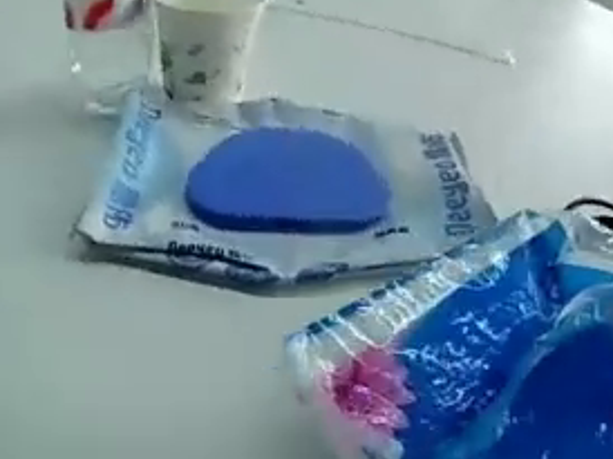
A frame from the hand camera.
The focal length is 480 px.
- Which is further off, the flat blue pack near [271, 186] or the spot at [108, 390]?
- It's the flat blue pack near [271, 186].
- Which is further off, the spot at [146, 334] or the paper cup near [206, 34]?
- It's the paper cup near [206, 34].
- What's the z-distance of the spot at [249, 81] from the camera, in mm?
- About 344 mm.
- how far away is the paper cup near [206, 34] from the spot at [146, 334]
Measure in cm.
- Around 16.5 cm.
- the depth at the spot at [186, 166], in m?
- 0.258 m from the camera.
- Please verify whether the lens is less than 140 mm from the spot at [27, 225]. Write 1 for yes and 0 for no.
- 0
